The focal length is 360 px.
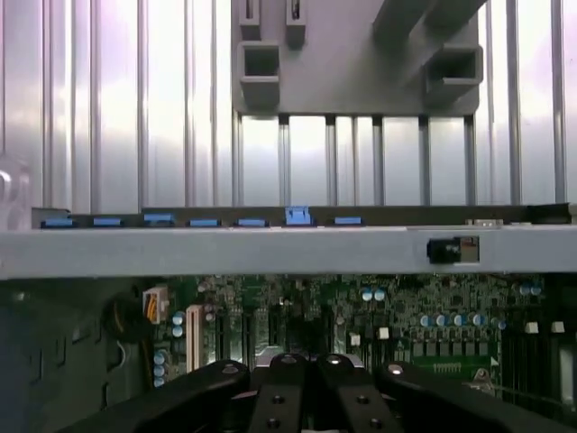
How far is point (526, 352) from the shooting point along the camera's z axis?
0.28m

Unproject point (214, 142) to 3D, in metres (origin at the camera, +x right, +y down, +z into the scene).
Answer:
(-0.062, -0.066, 0.297)

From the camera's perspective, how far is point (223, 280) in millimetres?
277

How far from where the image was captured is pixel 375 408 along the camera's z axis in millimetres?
80

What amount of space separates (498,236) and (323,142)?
19.0cm

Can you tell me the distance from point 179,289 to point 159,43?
0.673 ft

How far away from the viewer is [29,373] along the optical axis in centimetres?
15.2

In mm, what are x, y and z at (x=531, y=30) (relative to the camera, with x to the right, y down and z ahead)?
(214, -167, 308)

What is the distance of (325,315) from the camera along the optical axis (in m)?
0.28

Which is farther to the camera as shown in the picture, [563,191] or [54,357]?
[563,191]

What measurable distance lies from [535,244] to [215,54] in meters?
0.27

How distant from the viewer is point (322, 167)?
0.30 metres

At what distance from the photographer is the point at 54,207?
28.8 cm

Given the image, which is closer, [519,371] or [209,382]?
[209,382]

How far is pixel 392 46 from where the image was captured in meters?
0.30

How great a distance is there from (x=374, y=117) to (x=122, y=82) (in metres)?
0.21

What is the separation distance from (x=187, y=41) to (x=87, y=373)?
0.849 ft

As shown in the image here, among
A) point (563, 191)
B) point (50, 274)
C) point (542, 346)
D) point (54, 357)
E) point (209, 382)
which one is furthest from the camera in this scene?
point (563, 191)

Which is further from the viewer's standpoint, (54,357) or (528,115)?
(528,115)

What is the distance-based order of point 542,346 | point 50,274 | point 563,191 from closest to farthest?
point 50,274 < point 542,346 < point 563,191

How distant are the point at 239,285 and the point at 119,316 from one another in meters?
0.09

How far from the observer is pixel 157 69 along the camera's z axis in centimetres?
29.6

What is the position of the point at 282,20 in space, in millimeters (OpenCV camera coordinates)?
(-4, -166, 293)
